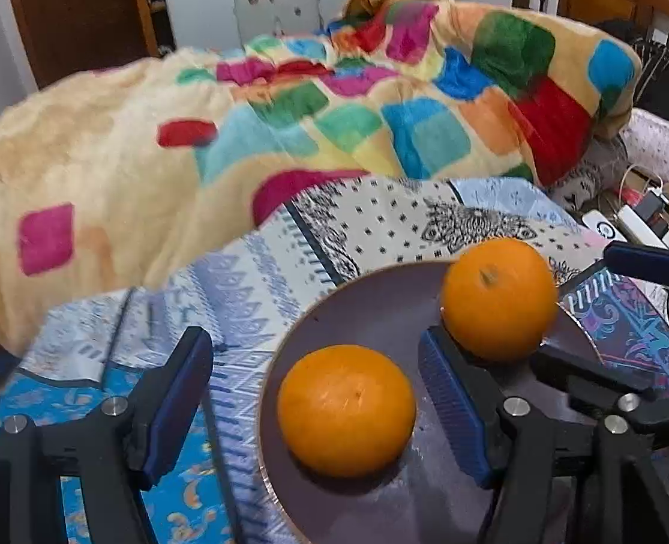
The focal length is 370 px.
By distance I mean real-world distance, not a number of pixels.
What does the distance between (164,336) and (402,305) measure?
0.225m

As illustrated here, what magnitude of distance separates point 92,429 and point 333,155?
15.50 inches

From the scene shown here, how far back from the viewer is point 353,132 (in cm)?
44.5

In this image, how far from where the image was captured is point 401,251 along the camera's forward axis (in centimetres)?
31.8

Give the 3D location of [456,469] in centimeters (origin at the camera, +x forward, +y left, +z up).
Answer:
(16.3, -6.3, -10.2)

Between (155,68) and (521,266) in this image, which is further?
(155,68)

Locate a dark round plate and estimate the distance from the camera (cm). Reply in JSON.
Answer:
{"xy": [375, 522], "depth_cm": 14.6}

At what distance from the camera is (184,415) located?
0.261 feet

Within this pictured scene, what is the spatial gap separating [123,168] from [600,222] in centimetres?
74.9

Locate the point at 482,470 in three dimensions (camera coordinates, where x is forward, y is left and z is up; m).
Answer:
(0.066, -0.032, -0.043)

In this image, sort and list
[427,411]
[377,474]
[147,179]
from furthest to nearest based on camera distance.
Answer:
[147,179] → [427,411] → [377,474]

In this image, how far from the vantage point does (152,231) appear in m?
0.358

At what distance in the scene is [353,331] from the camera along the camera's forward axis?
21.5cm

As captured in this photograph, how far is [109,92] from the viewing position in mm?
553

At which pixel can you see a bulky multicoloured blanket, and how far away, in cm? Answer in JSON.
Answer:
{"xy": [315, 132], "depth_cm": 45.1}

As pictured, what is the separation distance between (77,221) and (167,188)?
118 mm

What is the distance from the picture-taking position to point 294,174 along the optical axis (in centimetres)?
34.6

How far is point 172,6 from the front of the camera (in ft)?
4.266

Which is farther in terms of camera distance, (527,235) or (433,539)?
(527,235)
